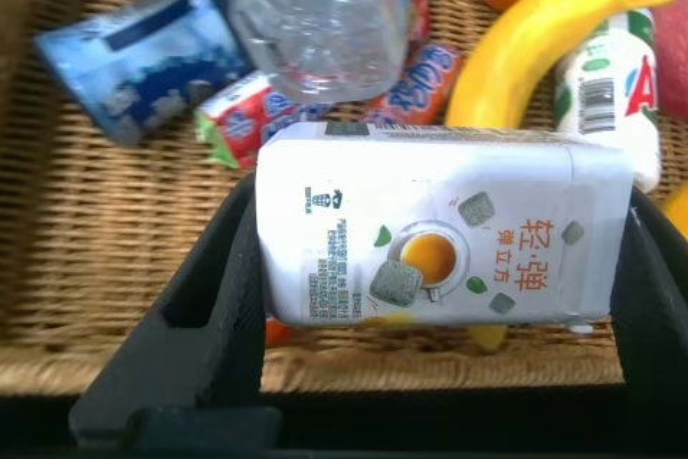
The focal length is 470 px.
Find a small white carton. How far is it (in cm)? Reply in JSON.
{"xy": [438, 229], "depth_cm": 9.4}
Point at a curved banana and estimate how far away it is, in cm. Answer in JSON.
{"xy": [517, 42], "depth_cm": 22.2}
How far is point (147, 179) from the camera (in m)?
0.211
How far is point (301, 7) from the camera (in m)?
0.166
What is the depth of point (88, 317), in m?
0.191
